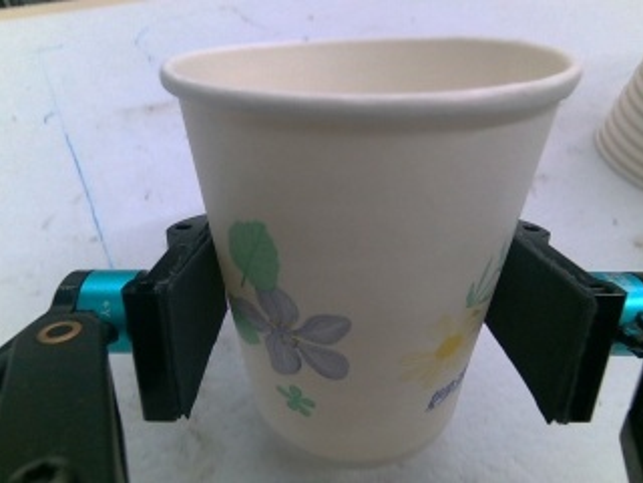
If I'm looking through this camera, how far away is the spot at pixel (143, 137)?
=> approx. 19.3 cm
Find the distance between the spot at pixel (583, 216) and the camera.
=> approx. 18.3 cm
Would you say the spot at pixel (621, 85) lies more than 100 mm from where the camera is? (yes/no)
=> yes
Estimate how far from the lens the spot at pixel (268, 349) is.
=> approx. 8.1 cm
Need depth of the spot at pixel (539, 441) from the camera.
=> approx. 12.1 cm
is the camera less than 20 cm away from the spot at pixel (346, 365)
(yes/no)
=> yes
